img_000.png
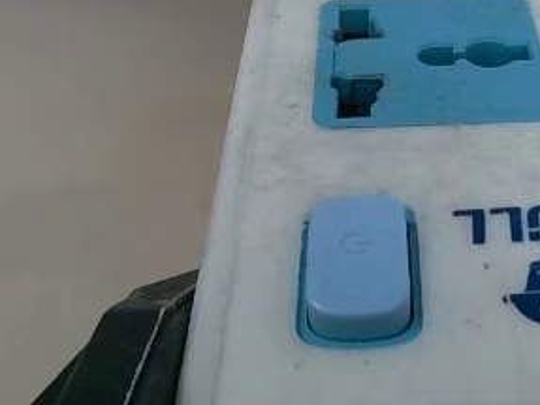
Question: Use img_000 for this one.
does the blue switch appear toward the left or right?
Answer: right

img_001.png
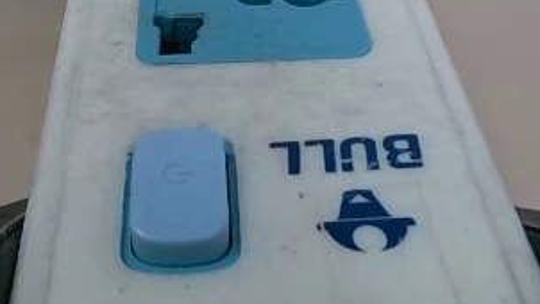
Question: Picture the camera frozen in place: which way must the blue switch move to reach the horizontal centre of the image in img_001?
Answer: right

